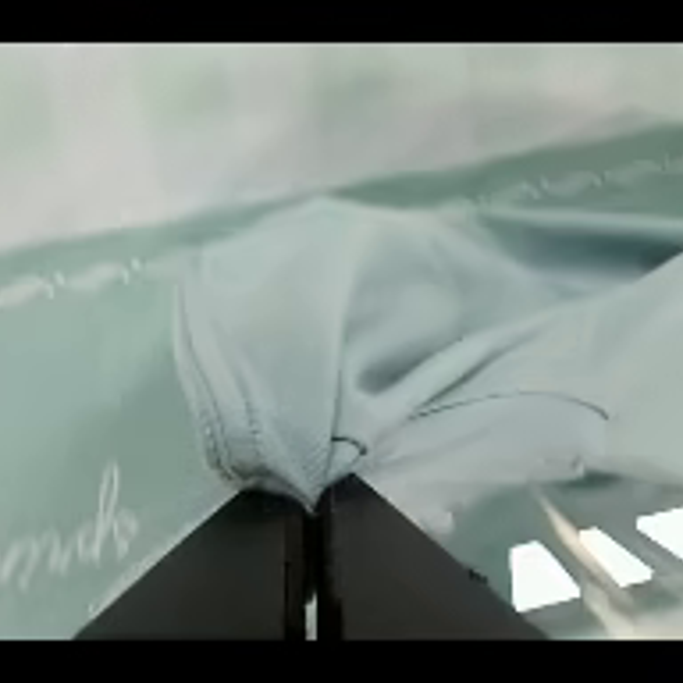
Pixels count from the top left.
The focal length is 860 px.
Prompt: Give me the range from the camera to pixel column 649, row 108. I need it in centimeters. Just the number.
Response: 44.2

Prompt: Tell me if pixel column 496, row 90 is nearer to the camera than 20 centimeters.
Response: no

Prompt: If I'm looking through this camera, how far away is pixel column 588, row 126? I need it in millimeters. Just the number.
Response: 436

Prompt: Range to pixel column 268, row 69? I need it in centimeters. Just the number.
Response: 39.4

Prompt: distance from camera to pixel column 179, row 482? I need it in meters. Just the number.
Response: 0.418

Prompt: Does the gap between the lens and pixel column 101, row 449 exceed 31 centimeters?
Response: yes

